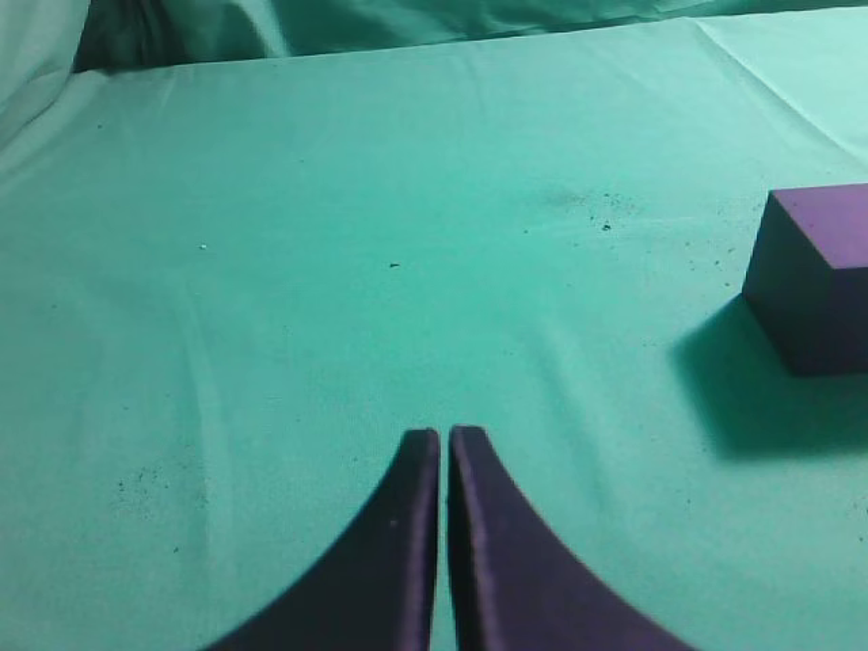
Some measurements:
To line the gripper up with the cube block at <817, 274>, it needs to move one hundred fifty-three millimetres to the right.
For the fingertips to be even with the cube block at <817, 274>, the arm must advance one hundred sixty-one millimetres.
